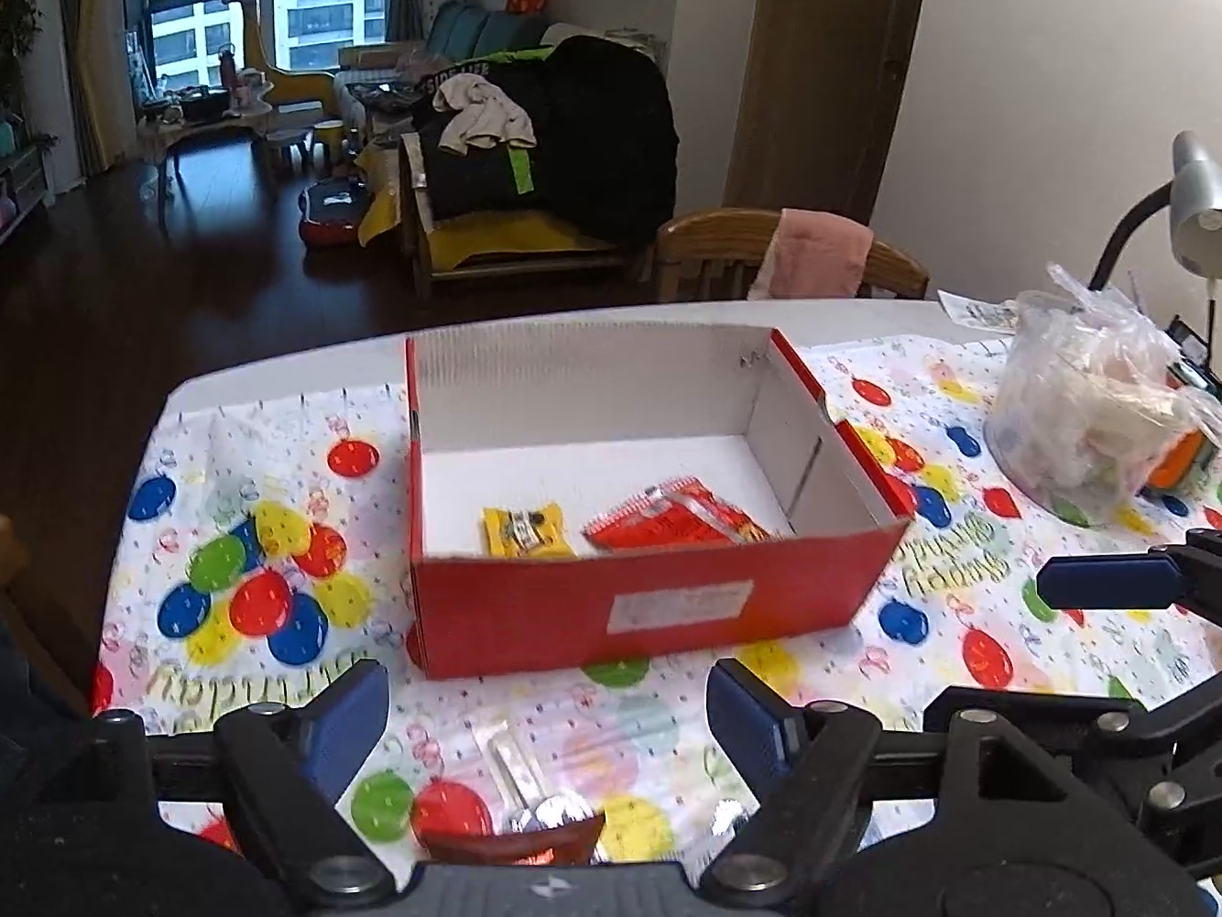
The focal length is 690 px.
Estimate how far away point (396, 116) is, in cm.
217.2
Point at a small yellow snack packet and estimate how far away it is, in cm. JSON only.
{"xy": [512, 531], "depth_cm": 45.3}
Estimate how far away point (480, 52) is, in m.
2.816
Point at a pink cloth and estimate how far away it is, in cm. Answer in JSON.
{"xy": [818, 250], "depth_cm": 93.9}
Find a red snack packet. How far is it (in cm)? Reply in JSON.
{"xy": [675, 511], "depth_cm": 46.4}
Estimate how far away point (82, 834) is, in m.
0.056
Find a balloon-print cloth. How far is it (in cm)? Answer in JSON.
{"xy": [263, 548], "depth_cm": 44.8}
